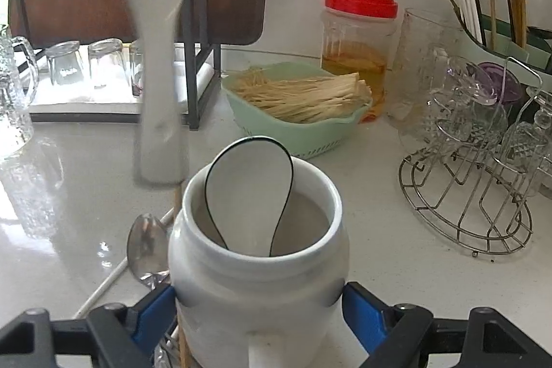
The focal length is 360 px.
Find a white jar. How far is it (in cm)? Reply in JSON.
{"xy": [241, 307], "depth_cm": 11.8}
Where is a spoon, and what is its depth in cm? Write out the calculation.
Pixel: (249, 178)
Opposite edges: (205, 179), (285, 205)
Size in pixels = sqrt((285 - 205)^2 + (205 - 179)^2) = 84 px
Real size ≈ 3.3 cm
Depth = focal length * real size / size in pixels = 360 * 3.3 / 84 = 14.1 cm
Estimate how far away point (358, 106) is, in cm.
33.6
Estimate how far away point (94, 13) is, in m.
0.41
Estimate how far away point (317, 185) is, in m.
0.15
